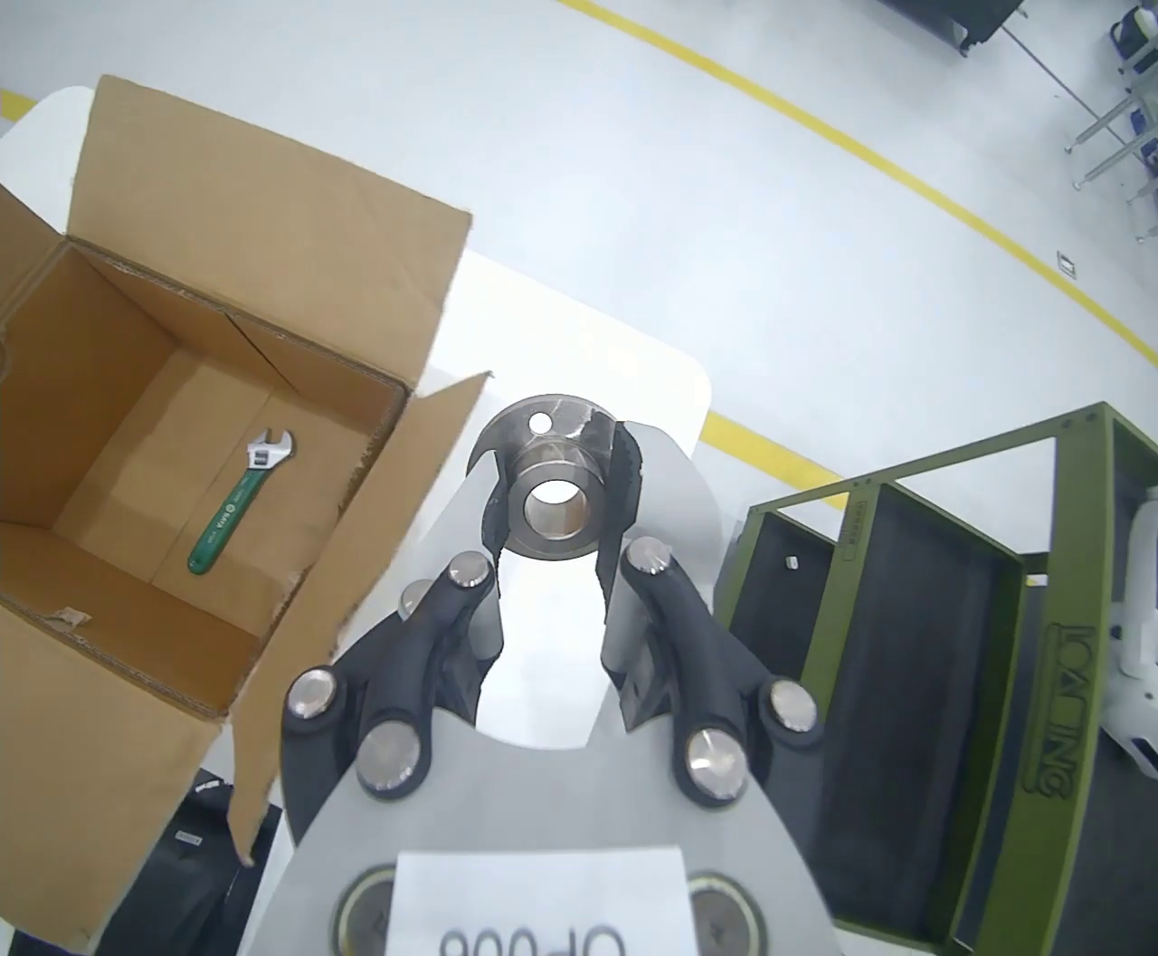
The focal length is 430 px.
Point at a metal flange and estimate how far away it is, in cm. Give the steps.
Location: (536, 427)
Endpoints: (528, 557), (548, 395)
Apparent span = √((548 - 528)² + (557 - 395)²) = 163 px
True span ≈ 5.0 cm
Depth = focal length · true span / apparent span = 430 · 5.0 / 163 = 13.2 cm
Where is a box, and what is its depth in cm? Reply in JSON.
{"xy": [272, 227], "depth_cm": 28.8}
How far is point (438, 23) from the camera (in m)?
1.565
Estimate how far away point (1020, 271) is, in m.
1.823
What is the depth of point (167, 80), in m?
1.263
